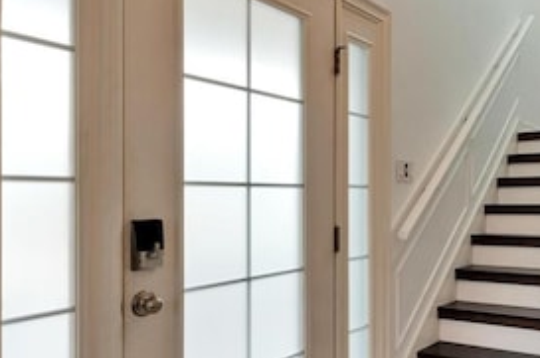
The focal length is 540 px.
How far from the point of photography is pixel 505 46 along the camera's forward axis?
3.79 meters

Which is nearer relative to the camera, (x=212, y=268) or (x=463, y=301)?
(x=212, y=268)

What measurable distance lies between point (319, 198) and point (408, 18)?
1.18 metres

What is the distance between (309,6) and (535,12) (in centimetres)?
314

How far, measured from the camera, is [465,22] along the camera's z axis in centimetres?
331

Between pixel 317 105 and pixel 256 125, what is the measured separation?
0.33 m

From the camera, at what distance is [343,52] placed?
2325 mm

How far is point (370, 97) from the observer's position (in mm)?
2487

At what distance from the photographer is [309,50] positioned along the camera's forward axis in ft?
7.11

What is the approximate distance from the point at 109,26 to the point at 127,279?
68cm

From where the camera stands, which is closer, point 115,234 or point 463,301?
point 115,234

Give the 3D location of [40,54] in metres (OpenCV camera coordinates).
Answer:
(-0.52, -0.30, 1.50)

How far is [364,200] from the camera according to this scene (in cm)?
248

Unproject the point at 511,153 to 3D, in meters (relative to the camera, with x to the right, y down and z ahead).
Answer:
(1.83, -0.20, 3.83)

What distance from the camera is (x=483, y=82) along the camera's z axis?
3.47m

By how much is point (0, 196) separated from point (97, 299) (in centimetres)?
35

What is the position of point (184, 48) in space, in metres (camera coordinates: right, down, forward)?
(-0.24, -0.40, 1.80)

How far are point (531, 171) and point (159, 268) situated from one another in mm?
2894

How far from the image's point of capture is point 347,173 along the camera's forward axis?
2344 millimetres

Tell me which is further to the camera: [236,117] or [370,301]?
[370,301]

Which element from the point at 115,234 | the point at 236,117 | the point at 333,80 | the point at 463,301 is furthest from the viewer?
the point at 463,301

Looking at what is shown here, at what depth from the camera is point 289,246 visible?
2114 mm

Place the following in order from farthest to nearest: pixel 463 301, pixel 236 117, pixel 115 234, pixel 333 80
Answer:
1. pixel 463 301
2. pixel 333 80
3. pixel 236 117
4. pixel 115 234
